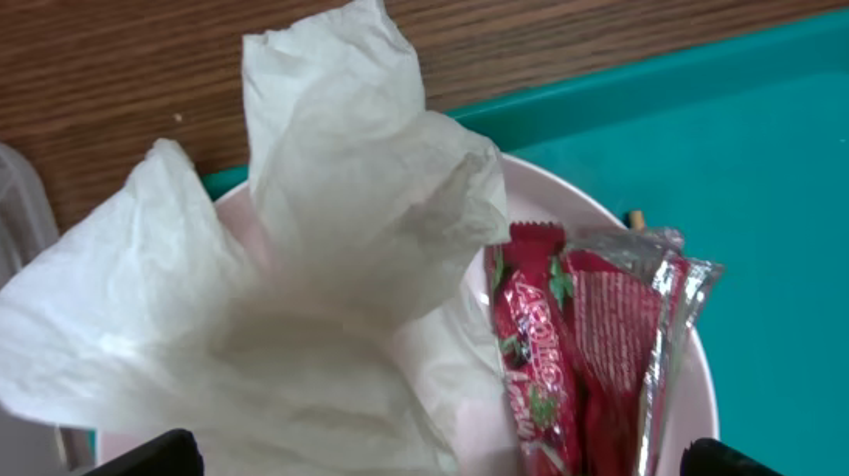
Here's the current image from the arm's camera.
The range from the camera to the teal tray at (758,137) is 16.7 centimeters.
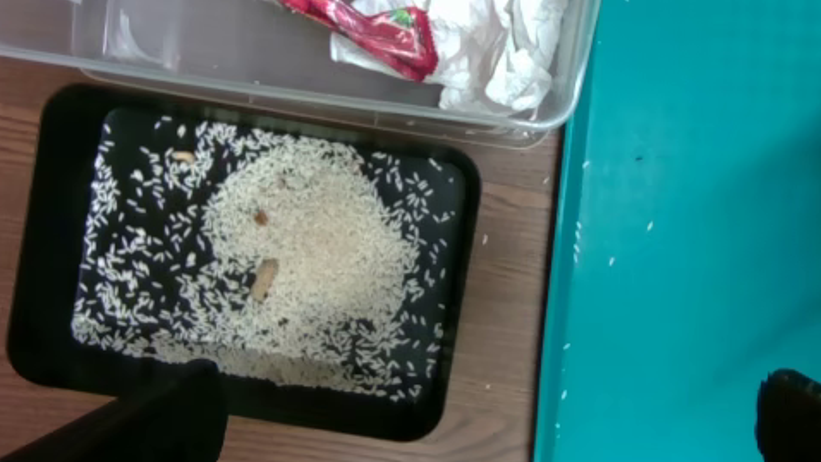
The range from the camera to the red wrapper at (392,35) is 34.2 centimeters.
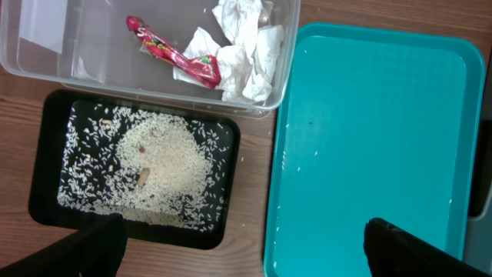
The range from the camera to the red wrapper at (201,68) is 34.2 centimeters.
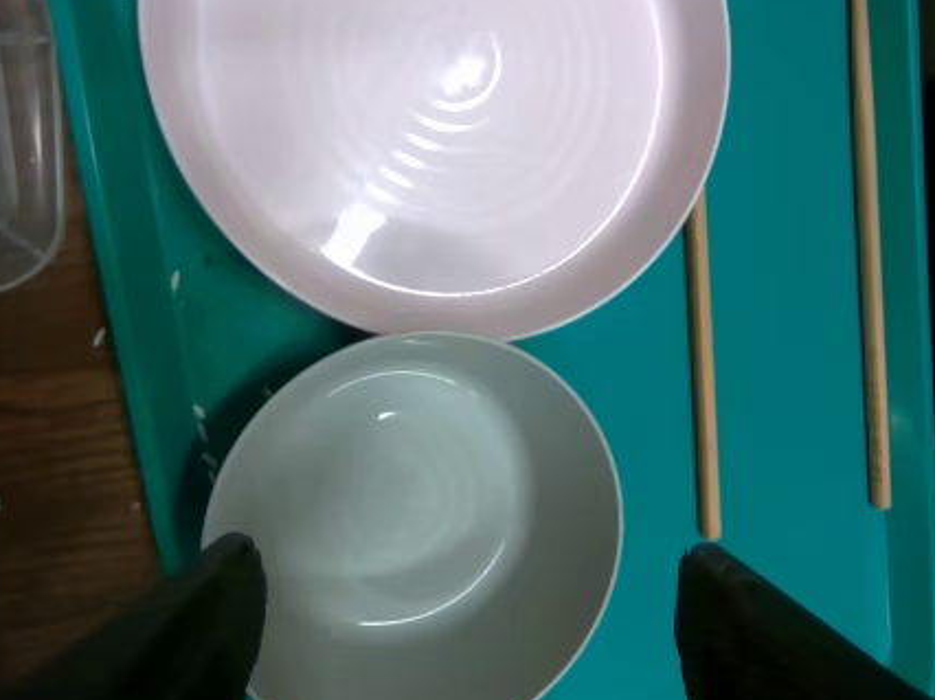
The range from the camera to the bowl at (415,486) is 24.4 centimeters.
